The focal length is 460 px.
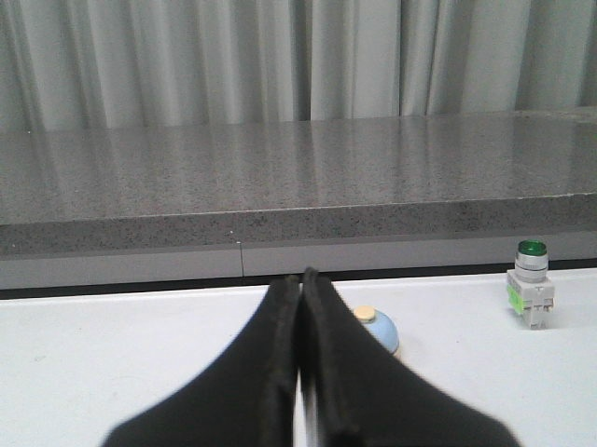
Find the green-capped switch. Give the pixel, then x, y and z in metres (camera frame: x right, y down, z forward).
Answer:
[531,296], at (0.215, 0.087, 0.429)

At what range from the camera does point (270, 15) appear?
1.074m

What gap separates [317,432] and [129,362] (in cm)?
39.8

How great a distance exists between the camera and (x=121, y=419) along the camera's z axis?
0.358m

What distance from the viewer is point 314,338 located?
0.305 ft

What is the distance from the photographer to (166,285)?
551mm

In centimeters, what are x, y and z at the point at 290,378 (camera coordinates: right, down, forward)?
(-0.2, 3.2, 8.3)

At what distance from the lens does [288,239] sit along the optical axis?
0.527 m

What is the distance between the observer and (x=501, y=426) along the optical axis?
0.196 feet

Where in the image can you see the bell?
[378, 328]

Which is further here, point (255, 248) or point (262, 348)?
point (255, 248)

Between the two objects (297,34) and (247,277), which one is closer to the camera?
(247,277)

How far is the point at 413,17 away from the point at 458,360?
34.63 inches

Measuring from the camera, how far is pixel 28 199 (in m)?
0.589

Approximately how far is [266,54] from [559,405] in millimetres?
959

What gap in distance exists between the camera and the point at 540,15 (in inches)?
44.37

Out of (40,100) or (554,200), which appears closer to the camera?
(554,200)

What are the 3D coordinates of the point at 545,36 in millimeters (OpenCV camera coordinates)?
(614, -416, 1153)

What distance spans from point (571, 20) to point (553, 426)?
1.109 metres
